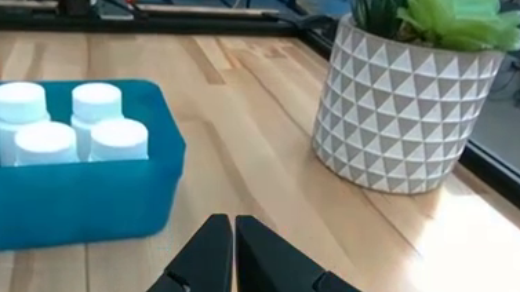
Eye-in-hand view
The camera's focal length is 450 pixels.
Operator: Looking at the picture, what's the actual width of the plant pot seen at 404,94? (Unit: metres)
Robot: 0.120 m.
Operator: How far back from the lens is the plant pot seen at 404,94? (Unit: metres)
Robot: 0.340 m.
